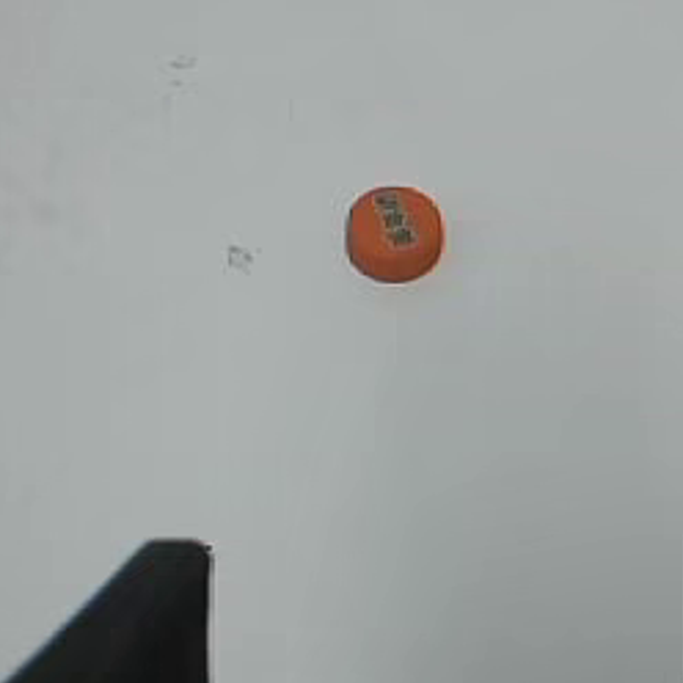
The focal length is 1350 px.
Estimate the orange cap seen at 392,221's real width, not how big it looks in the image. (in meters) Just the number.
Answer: 0.028
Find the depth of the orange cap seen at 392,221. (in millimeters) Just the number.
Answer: 402
